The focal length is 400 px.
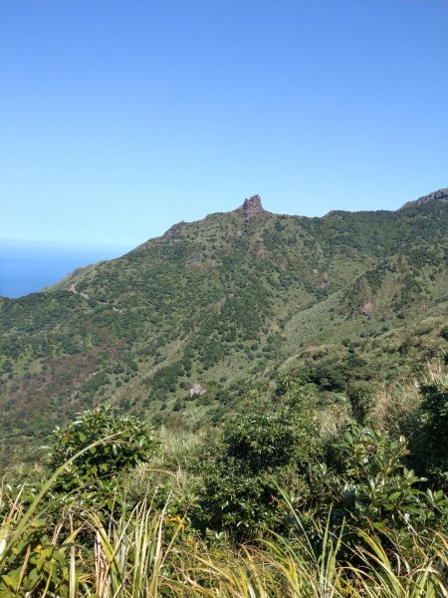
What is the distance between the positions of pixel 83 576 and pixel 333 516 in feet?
7.54

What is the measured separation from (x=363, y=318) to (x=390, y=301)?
22.1ft

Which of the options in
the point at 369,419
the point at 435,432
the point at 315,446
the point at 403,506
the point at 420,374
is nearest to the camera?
the point at 403,506

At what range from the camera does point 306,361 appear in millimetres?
35188

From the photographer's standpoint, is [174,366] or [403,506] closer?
[403,506]

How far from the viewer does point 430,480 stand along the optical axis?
5.41 meters

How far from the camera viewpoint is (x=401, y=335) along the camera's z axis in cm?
3164

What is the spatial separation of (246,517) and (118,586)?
4.00 metres

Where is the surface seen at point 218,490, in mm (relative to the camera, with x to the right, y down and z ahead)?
(-84, 2928, 6121)

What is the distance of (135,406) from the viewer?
57.1 meters

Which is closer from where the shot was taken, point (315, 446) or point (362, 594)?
point (362, 594)

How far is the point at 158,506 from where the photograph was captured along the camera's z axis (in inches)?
227

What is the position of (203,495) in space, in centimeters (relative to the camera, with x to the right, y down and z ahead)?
(-33, 318, 648)

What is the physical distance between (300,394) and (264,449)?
7.80 ft

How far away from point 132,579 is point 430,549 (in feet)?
6.82

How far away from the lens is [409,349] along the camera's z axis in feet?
81.7

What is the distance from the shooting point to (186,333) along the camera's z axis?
7919 cm

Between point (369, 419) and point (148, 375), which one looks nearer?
point (369, 419)

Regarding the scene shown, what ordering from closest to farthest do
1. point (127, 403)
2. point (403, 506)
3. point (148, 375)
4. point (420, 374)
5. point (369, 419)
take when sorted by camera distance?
point (403, 506) < point (369, 419) < point (420, 374) < point (127, 403) < point (148, 375)

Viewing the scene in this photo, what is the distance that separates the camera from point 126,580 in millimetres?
2379

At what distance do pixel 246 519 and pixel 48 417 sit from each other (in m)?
64.8

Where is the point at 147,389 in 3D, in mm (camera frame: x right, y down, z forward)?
(-11726, 13871, 61688)

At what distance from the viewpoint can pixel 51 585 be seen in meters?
2.18
